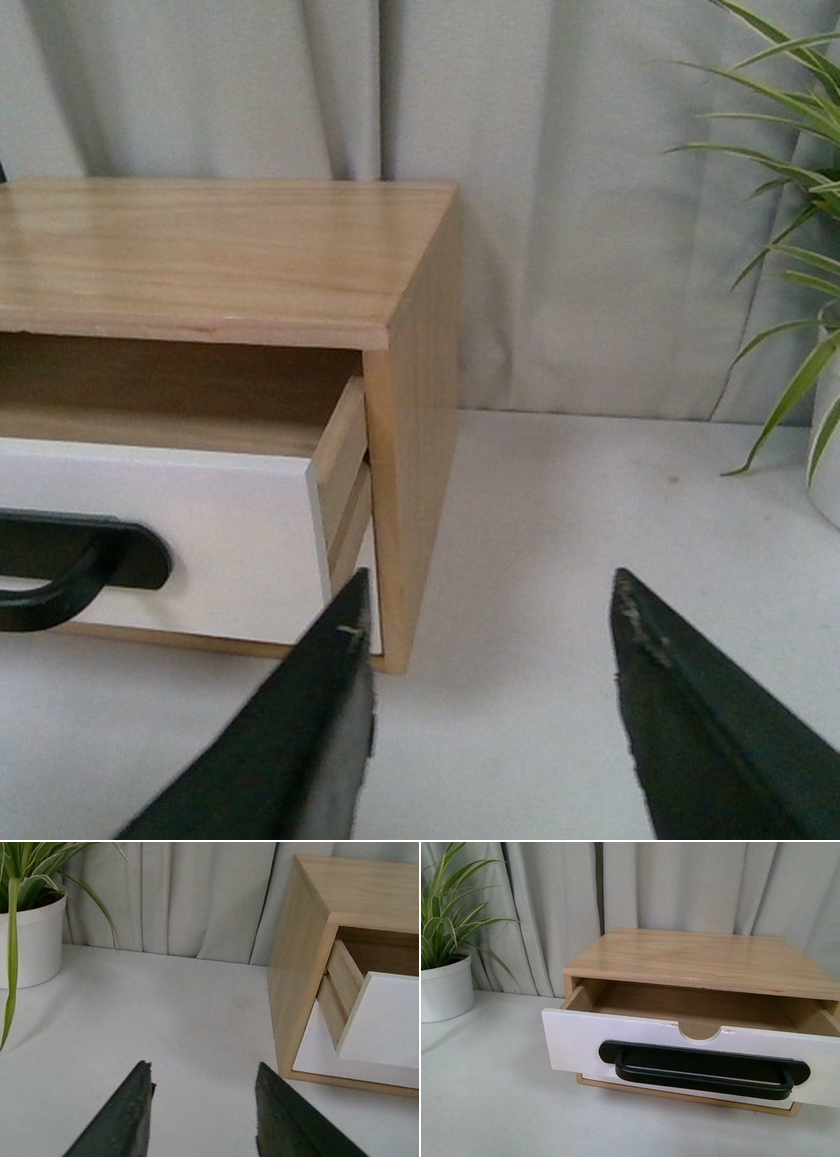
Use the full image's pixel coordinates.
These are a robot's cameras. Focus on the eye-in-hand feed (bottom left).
Which way is the drawer at (404, 1023) from the gripper, left or right?
[a] right [b] left

a

fingertips to the drawer at (404, 1023), forward component along the gripper's pointing direction only?
[a] 28.4cm [b] 15.4cm [c] 8.4cm [d] 4.5cm

b

